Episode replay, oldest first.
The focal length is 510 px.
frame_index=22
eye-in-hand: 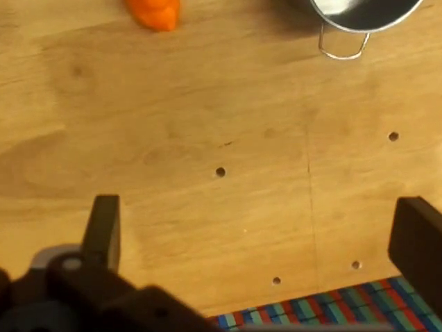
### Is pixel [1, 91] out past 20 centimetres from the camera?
Yes

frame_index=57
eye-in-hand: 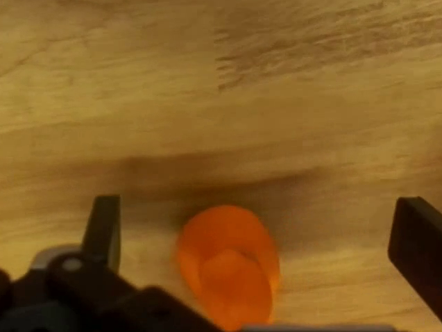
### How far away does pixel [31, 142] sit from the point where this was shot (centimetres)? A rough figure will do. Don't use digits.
Nineteen centimetres

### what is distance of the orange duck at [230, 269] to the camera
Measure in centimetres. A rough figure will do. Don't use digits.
Sixteen centimetres

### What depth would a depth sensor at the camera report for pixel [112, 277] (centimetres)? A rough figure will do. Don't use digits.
Eleven centimetres

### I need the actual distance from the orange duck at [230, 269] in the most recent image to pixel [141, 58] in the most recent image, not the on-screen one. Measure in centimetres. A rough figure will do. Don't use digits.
Eight centimetres

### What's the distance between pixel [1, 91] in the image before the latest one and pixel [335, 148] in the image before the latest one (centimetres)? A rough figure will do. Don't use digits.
Twenty-nine centimetres

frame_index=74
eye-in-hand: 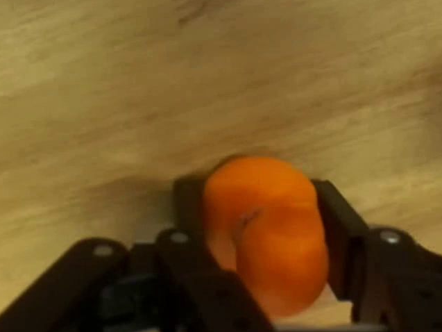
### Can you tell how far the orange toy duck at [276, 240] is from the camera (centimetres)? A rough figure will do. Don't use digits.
Fourteen centimetres

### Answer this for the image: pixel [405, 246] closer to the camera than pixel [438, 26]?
Yes

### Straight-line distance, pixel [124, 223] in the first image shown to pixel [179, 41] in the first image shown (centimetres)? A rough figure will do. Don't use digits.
Seventeen centimetres

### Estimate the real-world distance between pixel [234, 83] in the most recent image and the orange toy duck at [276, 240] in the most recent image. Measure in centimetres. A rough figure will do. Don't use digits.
Five centimetres

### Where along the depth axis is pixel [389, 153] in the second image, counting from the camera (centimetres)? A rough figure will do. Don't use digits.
Twenty-one centimetres

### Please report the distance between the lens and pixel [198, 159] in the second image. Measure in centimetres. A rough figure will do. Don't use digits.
Twenty centimetres

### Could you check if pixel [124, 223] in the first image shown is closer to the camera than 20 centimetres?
No

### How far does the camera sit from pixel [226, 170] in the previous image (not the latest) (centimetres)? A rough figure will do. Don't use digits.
Twenty centimetres

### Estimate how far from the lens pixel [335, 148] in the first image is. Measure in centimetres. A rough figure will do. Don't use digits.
Forty-seven centimetres

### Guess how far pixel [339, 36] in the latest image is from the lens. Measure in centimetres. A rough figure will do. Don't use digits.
Sixteen centimetres

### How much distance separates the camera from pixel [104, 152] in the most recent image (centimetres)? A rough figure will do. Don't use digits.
Sixteen centimetres

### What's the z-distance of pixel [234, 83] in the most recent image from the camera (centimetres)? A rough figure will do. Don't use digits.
Sixteen centimetres

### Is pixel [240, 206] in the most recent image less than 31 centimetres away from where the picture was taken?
Yes

